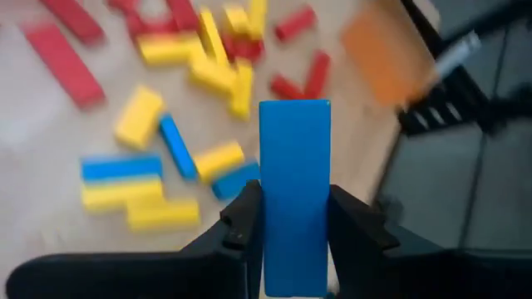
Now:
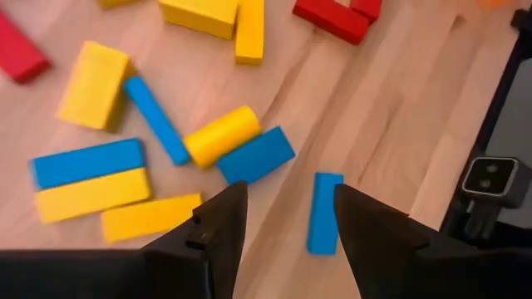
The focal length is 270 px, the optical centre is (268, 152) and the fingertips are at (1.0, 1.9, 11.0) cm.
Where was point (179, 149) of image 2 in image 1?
[190, 165]
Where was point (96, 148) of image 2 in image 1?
[131, 159]
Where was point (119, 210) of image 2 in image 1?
[141, 206]
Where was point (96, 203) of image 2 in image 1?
[124, 197]
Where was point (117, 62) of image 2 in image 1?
[155, 103]
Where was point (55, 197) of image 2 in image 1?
[96, 190]
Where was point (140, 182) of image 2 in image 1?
[157, 186]
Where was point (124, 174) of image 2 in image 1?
[147, 180]
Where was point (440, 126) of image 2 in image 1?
[353, 176]
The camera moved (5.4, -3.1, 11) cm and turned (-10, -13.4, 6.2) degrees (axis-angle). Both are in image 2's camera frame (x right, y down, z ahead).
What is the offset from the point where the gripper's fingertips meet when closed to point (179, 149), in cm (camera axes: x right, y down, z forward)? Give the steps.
Match in image 1: (190, 165)
Lens distortion: small
Without the rotation = (190, 165) rotated by (10, 13.4, -6.2) degrees = (254, 123)
Shift in x = 254 - 179 = 75 px
Pixels from centre = 254 - 268 = -14 px
Depth = (focal length * move right - pixels from centre * move ahead) / shift = (270 * 5.4 - (-14) * 11) / 75 = (1458 - (-154)) / 75 = 1612 / 75 = 21.5 cm
Right of the camera = (x - centre x) * depth / focal length = (179 - 268) * 21.5 / 270 = -7.1 cm
Down from the camera = (y - centre y) * depth / focal length = (149 - 152) * 21.5 / 270 = -0.2 cm
From the fingertips = (right, down, depth) - fingertips = (-7.1, -0.2, 21.5) - (1.0, 1.9, 11.0) = (-8.1, -2.1, 10.5) cm
Between the fingers? no
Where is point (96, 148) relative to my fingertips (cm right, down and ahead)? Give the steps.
Match in image 1: (131, 159)
Lens distortion: small
Without the rotation = (131, 159) rotated by (10, 13.4, -6.2) degrees = (202, 123)
Shift in x = 202 - 96 = 106 px
Pixels from centre = 202 - 268 = -66 px
Depth = (focal length * move right - pixels from centre * move ahead) / shift = (270 * 5.4 - (-66) * 11) / 106 = (1458 - (-726)) / 106 = 2184 / 106 = 20.6 cm
Right of the camera = (x - centre x) * depth / focal length = (96 - 268) * 20.6 / 270 = -13.1 cm
Down from the camera = (y - centre y) * depth / focal length = (148 - 152) * 20.6 / 270 = -0.3 cm
From the fingertips = (right, down, depth) - fingertips = (-13.1, -0.3, 20.6) - (1.0, 1.9, 11.0) = (-14.1, -2.2, 9.6) cm
Between the fingers? no
